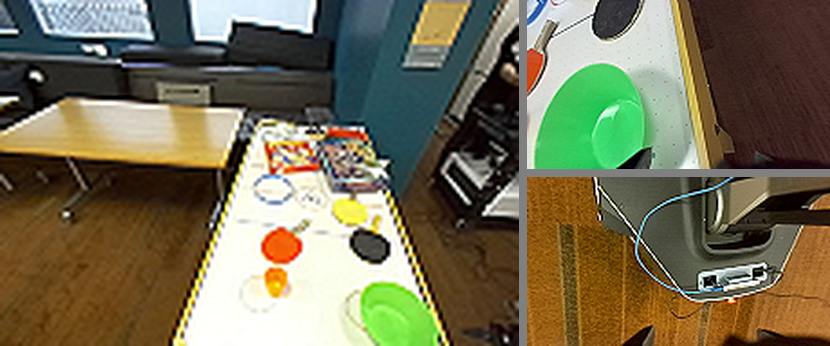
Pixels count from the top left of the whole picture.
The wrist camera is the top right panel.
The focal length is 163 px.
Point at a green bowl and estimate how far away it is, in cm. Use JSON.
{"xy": [589, 119], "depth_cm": 28.8}
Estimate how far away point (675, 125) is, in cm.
24.1
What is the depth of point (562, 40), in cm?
45.4
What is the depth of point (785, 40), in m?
0.92
